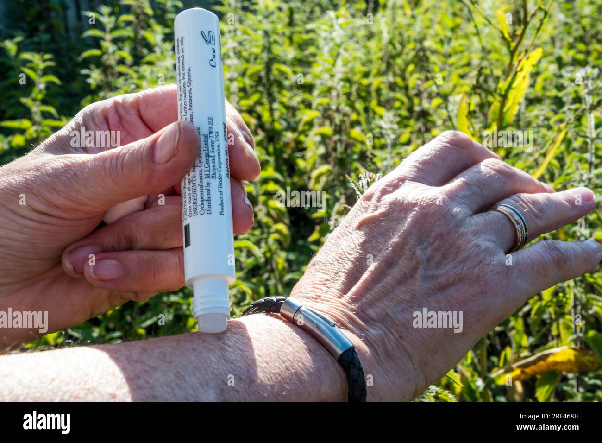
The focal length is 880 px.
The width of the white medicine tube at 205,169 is 1.7 cm.
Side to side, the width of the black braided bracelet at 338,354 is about 0.8 cm.
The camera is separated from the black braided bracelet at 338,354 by 32.0 cm.
